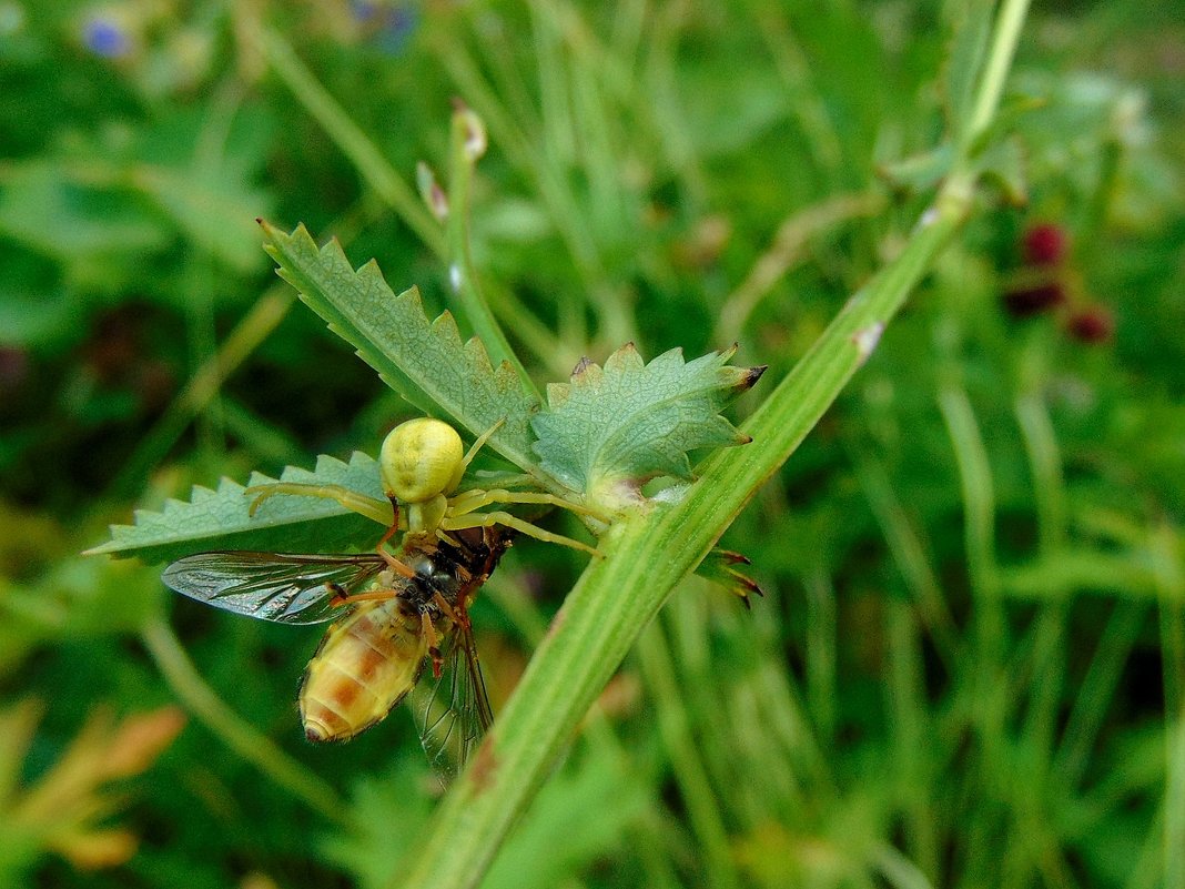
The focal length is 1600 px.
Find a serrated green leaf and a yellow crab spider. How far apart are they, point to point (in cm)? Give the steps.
Serrated green leaf: at (261, 527), depth ~ 7.4 cm
Yellow crab spider: at (432, 488), depth ~ 7.0 cm
Offset across the image ~ 0.9 cm
Depth offset = 7.4 - 7.0 = 0.4 cm
Distance = sqrt(offset across the image**2 + depth offset**2) = sqrt(0.9**2 + 0.4**2) = 1.0 cm
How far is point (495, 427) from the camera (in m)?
0.070
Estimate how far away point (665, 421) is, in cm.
7.0
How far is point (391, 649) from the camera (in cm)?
7.4
